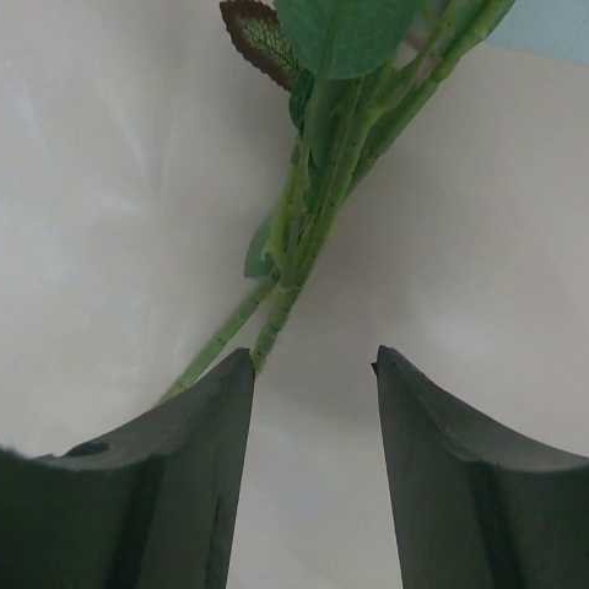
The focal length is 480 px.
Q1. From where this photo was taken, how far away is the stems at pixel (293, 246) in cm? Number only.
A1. 14.7

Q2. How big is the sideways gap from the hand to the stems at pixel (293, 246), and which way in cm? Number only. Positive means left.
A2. +0.6

